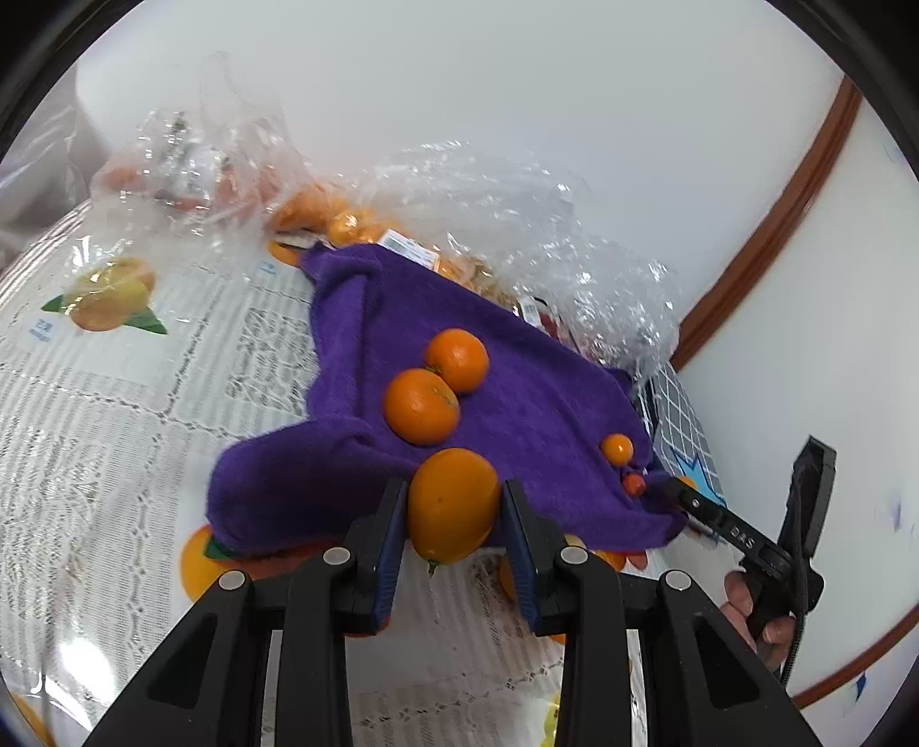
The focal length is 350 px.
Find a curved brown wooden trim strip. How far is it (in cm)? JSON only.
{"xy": [725, 286], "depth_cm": 57.5}
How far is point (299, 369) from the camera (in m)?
0.182
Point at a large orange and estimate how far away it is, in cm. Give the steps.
Position in the image: (419, 403)
Edges: (395, 377), (445, 439)
Size in the image = √((445 - 395)² + (439 - 377)²) = 80 px
Real size ≈ 4.1 cm
Depth = focal length × real size / size in the image = 350 × 4.1 / 80 = 17.9 cm
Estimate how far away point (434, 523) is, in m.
0.103
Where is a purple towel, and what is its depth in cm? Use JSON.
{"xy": [292, 486], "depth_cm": 11.0}
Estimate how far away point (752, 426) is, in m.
0.523
